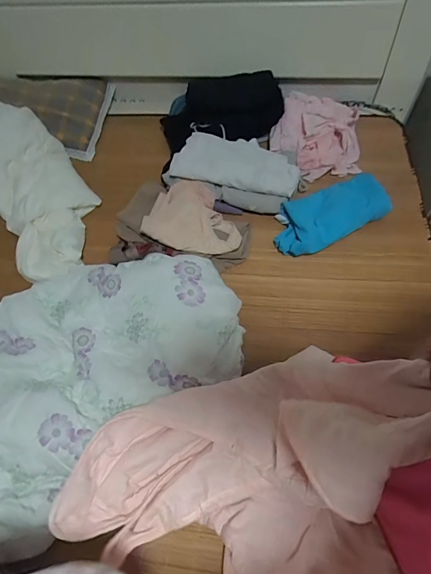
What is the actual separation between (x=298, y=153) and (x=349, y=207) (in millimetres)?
221

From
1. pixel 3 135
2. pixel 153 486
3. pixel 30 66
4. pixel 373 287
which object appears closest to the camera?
pixel 153 486

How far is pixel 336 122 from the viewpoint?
1.065 m

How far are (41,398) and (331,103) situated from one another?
1106 millimetres

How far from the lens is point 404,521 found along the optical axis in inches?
20.04

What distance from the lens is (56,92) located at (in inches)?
45.71

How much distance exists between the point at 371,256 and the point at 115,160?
0.828 metres

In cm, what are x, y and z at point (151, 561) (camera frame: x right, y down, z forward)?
(-11.3, 48.9, 60.3)

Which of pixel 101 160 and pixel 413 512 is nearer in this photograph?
pixel 413 512

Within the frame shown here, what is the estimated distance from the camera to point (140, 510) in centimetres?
58.8

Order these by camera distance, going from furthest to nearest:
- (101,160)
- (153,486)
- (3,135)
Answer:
1. (101,160)
2. (3,135)
3. (153,486)

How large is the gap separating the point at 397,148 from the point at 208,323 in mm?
851

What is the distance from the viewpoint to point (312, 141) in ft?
3.468

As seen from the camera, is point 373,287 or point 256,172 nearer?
point 373,287

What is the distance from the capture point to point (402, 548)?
51.3cm

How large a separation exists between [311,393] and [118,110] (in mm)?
1229

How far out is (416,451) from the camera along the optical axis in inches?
14.99

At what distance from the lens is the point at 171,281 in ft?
2.558

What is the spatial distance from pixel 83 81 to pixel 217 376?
3.698 ft

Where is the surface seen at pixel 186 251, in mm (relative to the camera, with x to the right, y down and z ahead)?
(-73, -88, 891)

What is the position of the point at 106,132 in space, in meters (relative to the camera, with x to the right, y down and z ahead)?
(-0.370, -0.519, 1.211)

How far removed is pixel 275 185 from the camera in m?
1.044
